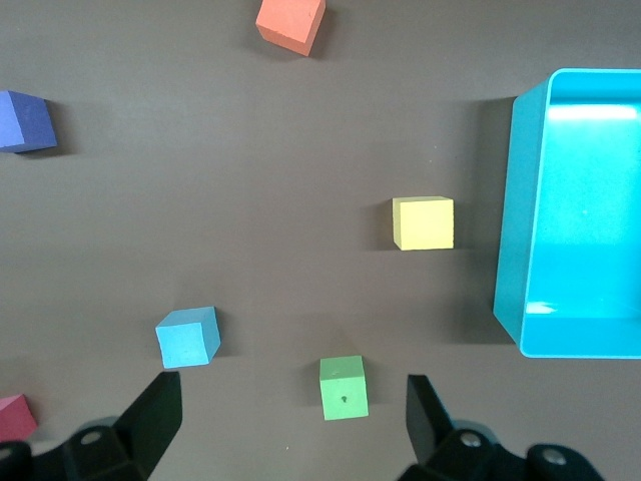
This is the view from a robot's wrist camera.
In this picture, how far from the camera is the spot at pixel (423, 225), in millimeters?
459
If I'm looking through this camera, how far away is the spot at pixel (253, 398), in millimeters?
581
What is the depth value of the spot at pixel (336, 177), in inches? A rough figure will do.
20
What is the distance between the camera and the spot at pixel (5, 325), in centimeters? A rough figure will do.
57
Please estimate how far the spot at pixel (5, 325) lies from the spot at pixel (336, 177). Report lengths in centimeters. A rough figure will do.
53
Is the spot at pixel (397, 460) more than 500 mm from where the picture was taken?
Yep
